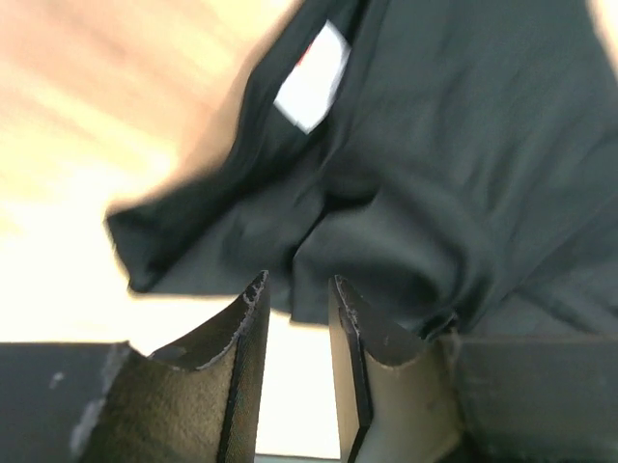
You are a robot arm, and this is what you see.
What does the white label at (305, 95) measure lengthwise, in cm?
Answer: 3.6 centimetres
